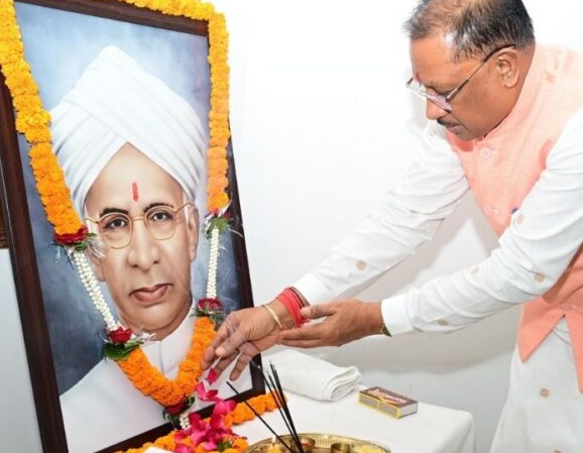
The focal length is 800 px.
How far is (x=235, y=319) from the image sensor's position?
2033 millimetres

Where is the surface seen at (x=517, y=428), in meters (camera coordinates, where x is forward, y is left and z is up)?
(2.05, -0.59, -0.53)

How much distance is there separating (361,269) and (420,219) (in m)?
0.22

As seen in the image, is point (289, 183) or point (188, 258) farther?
point (289, 183)

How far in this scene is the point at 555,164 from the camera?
1.70 metres

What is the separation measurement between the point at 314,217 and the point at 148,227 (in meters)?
1.13

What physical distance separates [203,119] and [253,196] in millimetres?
830

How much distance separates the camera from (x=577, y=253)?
1827 mm

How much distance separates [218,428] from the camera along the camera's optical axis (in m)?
1.93

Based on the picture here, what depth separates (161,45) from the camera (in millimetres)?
2023

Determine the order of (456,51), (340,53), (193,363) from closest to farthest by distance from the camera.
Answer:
(456,51) → (193,363) → (340,53)

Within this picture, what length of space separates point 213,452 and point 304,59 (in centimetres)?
154

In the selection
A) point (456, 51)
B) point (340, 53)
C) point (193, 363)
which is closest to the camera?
point (456, 51)

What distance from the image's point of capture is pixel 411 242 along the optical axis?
228 cm

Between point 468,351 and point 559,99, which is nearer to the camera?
point 559,99

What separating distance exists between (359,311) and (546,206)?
519mm

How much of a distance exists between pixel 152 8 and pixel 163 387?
0.93m

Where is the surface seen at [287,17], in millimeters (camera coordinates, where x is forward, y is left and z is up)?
(2850, 12, 744)

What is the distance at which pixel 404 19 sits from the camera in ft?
9.24

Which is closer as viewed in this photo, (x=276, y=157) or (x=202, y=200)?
(x=202, y=200)

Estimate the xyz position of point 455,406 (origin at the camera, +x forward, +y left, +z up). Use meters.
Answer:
(3.12, -0.65, -0.71)

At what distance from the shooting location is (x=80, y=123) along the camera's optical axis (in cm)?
180

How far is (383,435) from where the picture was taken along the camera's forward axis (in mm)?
2048
